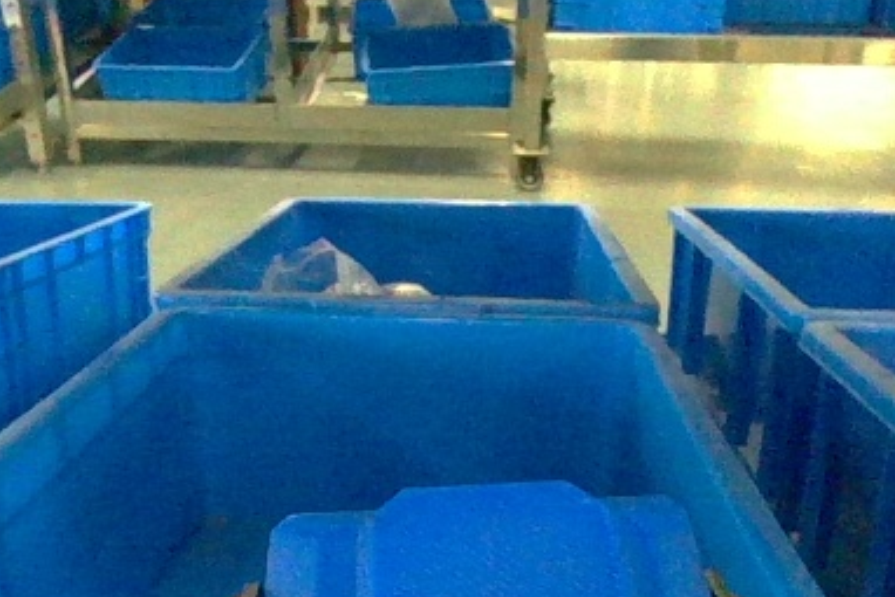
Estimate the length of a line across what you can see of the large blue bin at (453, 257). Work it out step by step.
True span ≈ 34.7 cm
Edge pixels: (227, 249), (632, 265)
Span in the image = √((632 - 227)² + (265 - 249)²) = 405 px
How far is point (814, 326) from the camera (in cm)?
60.6
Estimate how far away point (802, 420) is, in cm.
62.6
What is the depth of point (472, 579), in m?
0.075
